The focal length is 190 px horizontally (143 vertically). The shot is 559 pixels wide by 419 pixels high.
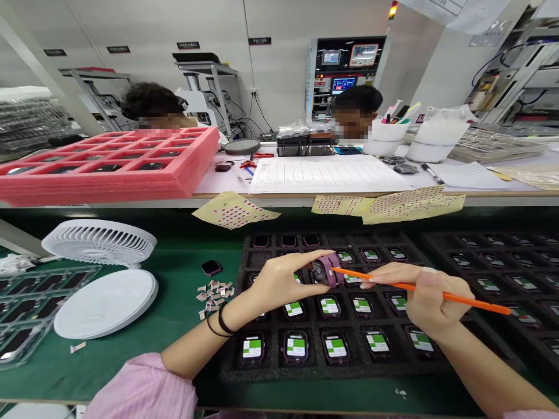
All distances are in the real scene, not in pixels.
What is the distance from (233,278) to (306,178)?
35.1 cm

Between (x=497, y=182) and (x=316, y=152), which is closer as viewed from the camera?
(x=497, y=182)

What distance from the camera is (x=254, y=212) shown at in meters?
0.40

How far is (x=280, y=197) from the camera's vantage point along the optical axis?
13.89 inches

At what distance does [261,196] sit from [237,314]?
0.786 feet

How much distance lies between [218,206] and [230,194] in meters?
0.05

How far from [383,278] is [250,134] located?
3192 mm

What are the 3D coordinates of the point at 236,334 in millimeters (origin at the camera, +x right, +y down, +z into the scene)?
(-73, 279, 310)

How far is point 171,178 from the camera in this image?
287 mm

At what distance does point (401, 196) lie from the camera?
347mm

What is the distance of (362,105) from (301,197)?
0.76 meters

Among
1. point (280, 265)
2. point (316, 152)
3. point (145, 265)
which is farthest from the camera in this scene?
point (316, 152)

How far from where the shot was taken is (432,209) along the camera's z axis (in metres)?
0.37

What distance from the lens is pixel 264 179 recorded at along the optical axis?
387mm

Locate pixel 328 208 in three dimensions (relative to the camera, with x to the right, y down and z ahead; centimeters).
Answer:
(10.0, -0.3, 38.0)

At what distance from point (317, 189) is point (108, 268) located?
604mm

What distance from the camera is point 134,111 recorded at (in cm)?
84.2

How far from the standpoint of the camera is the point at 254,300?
0.23m

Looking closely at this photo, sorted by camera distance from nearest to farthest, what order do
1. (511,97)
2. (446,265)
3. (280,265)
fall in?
(280,265) < (446,265) < (511,97)

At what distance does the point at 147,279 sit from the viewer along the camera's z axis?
1.363 ft

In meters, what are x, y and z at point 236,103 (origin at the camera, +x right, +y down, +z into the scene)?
(-0.620, -2.038, 2.703)

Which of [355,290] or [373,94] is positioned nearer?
[355,290]

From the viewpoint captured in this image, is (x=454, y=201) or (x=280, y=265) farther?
(x=454, y=201)
